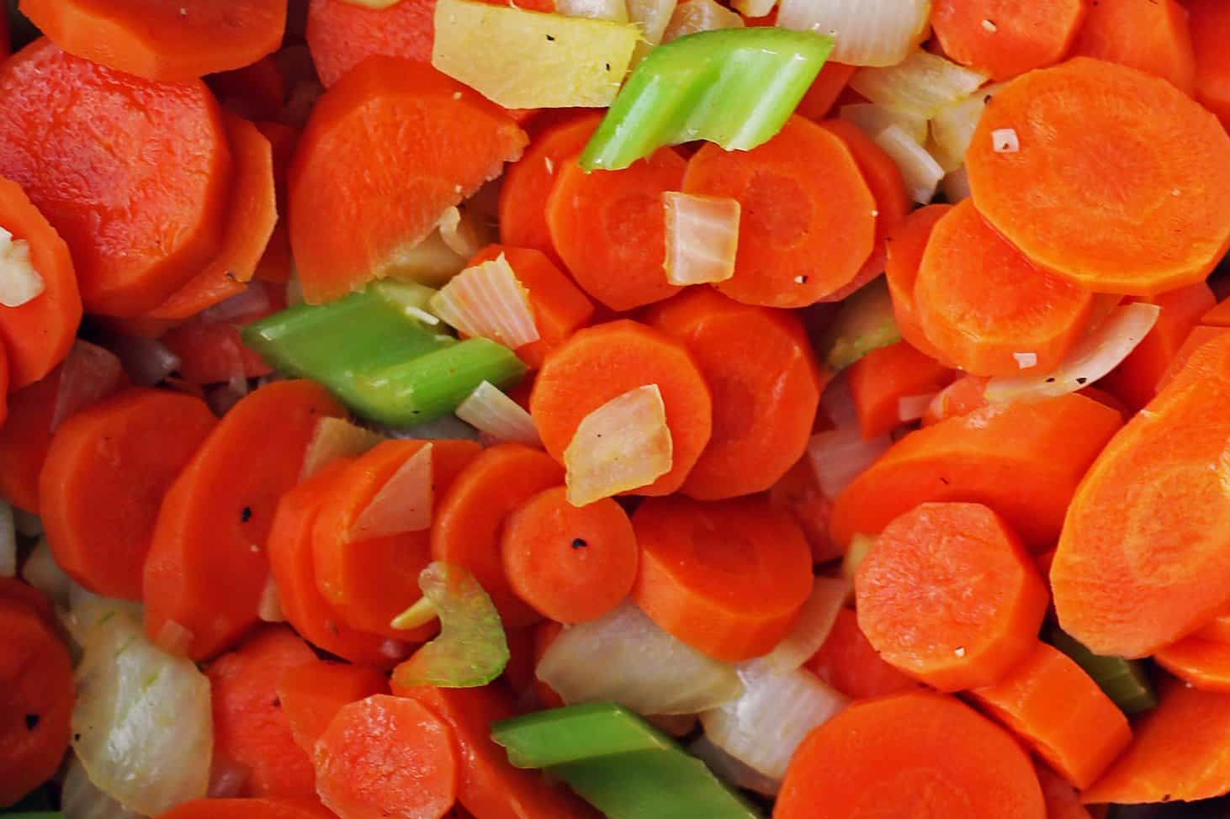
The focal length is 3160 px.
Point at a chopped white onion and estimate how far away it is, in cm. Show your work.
Location: (633, 667)
Edge pixels: (544, 648), (737, 686)
Span in the image = sqrt((737 - 544)^2 + (686 - 648)^2) = 197 px
Physical span ≈ 2.7 cm
Distance from the camera = focal length * physical span / span in the image = 3160 * 2.7 / 197 = 43.3 cm
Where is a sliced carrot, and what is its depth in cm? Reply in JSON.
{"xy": [1194, 494], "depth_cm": 41.7}
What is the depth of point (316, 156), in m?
0.439
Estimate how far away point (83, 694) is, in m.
0.439
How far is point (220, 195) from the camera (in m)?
0.436
